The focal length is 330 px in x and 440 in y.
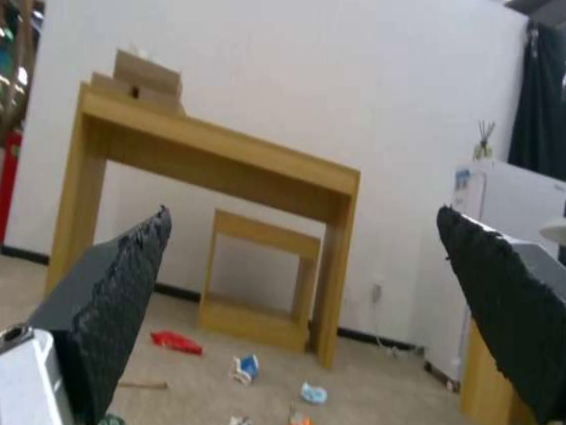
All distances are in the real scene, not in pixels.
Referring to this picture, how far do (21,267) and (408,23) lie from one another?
9.035 ft

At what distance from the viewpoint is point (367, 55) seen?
91.89 inches

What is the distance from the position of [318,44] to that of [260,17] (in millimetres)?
418

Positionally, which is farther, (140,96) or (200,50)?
(200,50)

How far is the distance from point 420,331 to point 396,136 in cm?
108.3

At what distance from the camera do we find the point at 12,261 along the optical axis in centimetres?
185.2

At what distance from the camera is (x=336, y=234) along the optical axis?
1.77 meters

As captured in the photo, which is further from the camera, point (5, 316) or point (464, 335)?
point (464, 335)

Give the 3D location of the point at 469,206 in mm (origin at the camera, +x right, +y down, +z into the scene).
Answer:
(1071, -25, 1881)

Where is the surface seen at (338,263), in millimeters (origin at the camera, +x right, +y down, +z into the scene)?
(281, 198, 1668)

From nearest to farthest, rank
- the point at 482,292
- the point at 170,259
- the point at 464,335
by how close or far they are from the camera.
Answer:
the point at 482,292, the point at 464,335, the point at 170,259

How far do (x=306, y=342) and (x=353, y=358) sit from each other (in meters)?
0.29

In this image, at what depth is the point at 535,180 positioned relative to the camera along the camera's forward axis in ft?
5.98

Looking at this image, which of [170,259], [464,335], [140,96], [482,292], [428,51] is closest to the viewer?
[482,292]

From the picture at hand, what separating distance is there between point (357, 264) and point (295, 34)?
4.162 ft

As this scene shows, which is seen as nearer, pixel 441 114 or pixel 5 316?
pixel 5 316

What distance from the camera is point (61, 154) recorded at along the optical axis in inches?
78.05

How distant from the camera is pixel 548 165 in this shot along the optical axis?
254.6 cm

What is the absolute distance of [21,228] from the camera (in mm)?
1927

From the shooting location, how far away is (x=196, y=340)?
58.65 inches

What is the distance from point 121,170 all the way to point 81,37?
25.73 inches

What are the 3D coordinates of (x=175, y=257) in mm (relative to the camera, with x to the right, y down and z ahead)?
(-702, 221, 2092)

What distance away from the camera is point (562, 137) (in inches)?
104.67
